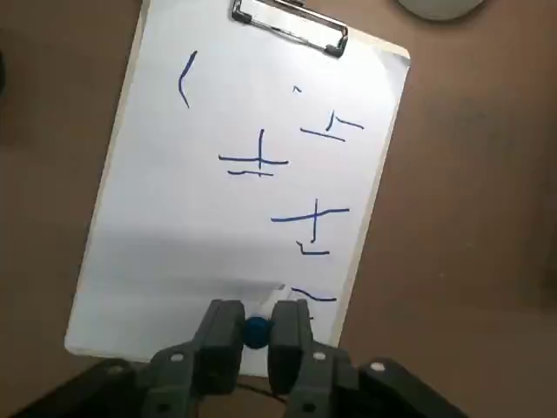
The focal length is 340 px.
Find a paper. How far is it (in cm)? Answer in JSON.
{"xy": [217, 200], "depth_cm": 27.1}
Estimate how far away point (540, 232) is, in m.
0.342
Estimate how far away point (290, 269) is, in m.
0.288
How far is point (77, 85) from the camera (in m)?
0.245
